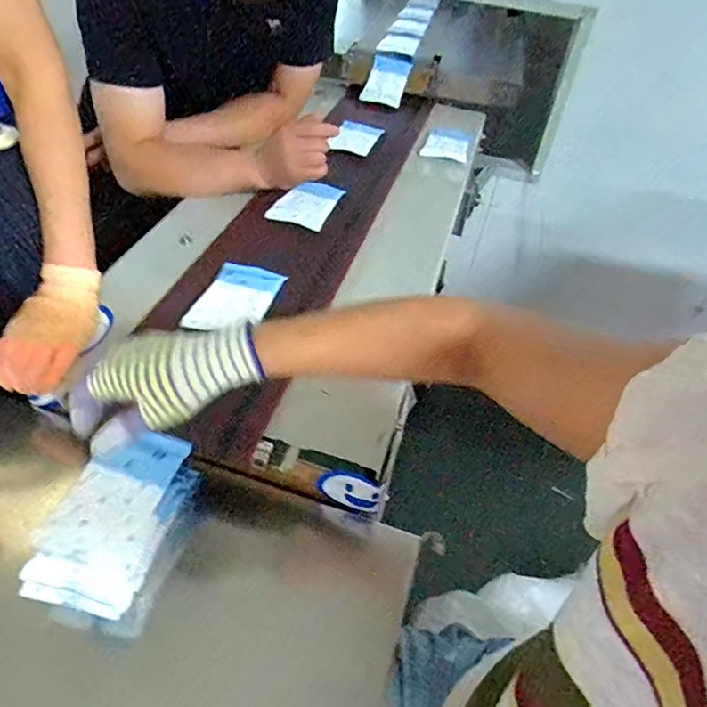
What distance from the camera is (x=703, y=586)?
0.219 m

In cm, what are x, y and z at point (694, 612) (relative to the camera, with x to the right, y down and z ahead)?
(14.6, 11.1, 22.3)

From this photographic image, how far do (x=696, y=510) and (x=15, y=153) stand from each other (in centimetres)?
69.2

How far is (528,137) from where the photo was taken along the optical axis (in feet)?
4.174

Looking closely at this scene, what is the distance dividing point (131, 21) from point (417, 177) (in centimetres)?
56.3

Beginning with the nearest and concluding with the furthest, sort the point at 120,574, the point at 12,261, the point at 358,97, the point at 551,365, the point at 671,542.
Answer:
the point at 671,542
the point at 551,365
the point at 120,574
the point at 12,261
the point at 358,97

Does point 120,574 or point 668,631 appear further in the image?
point 120,574

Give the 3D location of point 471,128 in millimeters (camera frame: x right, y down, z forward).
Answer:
(274, -523, 1211)

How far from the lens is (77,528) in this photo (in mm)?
461

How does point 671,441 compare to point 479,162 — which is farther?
point 479,162

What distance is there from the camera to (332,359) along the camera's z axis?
1.412 ft

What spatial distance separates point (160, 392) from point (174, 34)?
720 millimetres

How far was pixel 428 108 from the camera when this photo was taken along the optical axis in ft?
3.791

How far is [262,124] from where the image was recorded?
3.151 feet

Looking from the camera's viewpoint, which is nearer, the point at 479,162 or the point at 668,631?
the point at 668,631

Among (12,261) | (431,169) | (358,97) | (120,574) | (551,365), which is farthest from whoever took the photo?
(358,97)

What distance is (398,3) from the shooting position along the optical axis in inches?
51.62

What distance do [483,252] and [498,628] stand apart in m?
0.971

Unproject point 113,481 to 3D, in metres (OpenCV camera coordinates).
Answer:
(-0.226, 0.120, 0.491)

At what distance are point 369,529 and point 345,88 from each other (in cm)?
100.8

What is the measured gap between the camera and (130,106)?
0.815 m

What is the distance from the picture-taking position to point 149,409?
0.402 m

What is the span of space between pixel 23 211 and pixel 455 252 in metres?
0.976
